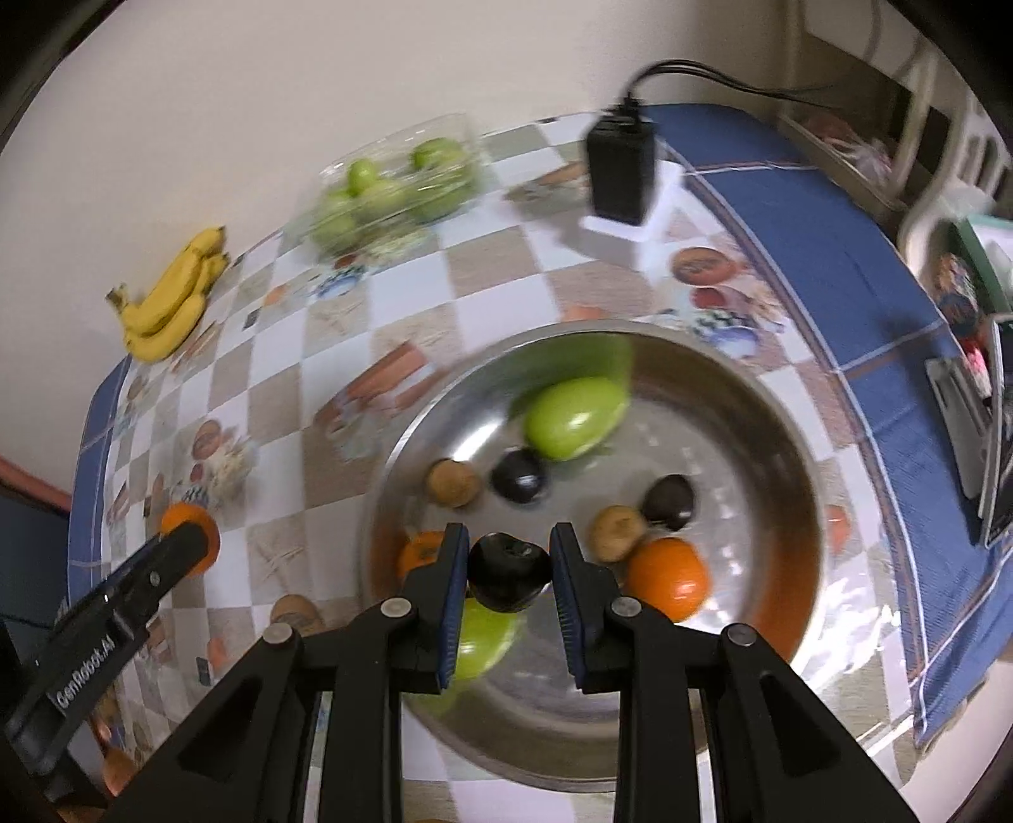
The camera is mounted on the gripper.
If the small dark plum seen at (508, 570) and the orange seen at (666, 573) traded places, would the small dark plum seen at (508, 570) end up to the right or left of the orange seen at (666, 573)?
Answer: right
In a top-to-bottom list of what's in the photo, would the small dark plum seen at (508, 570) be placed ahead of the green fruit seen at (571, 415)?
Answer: no
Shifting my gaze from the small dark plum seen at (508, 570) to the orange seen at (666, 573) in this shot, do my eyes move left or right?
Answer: right
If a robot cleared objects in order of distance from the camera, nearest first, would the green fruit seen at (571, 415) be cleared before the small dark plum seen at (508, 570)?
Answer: no
